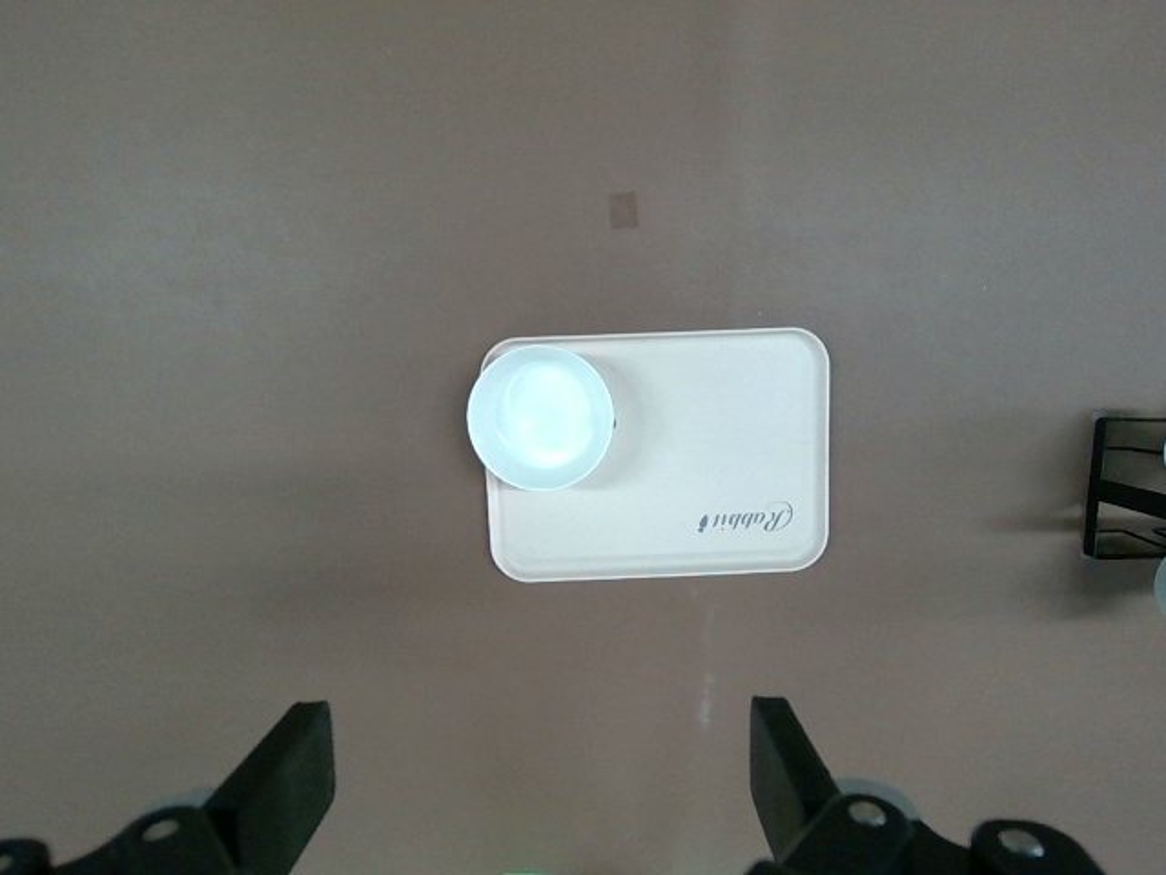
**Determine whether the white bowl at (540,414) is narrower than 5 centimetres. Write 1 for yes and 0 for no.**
0

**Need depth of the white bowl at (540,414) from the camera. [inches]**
24.1

